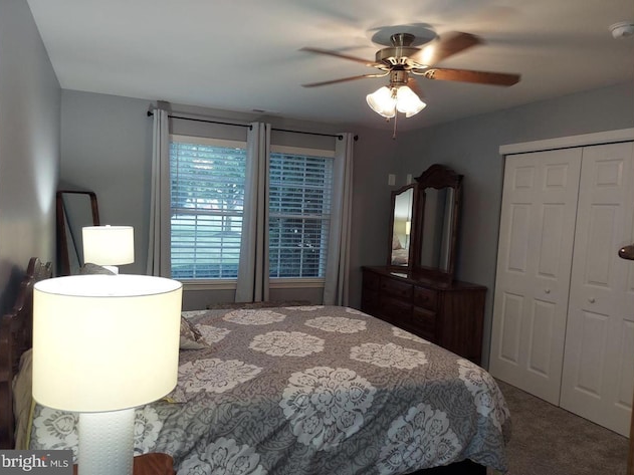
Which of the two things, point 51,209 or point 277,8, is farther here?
point 51,209

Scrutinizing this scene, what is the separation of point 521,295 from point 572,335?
1.67 feet

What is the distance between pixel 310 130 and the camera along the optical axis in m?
4.76

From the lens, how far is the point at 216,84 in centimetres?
346

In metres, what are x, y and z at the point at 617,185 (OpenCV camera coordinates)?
(2.01, -0.35, 3.02)

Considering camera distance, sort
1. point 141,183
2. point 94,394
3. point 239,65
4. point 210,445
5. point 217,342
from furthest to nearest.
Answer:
point 141,183
point 239,65
point 217,342
point 210,445
point 94,394

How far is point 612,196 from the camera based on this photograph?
10.0 feet

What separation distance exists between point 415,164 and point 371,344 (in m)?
2.93

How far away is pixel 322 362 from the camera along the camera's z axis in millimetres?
2221

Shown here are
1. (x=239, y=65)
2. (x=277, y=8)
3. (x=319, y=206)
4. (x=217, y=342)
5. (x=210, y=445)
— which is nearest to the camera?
(x=210, y=445)

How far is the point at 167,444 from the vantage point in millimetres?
1713

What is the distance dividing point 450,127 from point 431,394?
311 cm

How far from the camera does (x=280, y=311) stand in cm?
326

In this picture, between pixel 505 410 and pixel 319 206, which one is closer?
pixel 505 410

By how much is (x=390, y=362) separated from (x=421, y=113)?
268 centimetres

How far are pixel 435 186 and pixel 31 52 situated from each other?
134 inches

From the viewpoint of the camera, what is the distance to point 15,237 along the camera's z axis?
1.88 meters

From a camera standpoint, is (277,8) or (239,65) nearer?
(277,8)

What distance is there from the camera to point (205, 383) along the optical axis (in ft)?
6.39

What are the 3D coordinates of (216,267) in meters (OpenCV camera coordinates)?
(-1.01, 0.30, 4.56)

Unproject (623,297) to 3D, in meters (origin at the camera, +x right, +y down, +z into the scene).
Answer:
(2.03, 0.40, 2.98)

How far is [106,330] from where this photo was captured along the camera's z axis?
0.94 metres

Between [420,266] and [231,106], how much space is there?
2423mm
